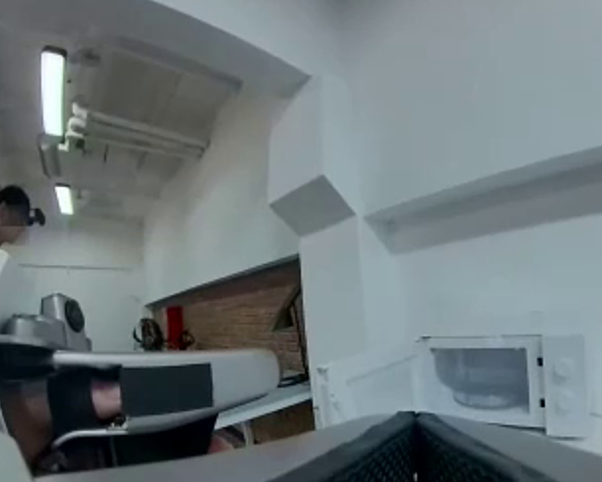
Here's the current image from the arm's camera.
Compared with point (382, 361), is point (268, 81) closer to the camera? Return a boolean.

false

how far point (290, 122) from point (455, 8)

Just about 84.4 centimetres.

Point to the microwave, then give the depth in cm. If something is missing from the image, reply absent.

(502, 376), 65.6 centimetres

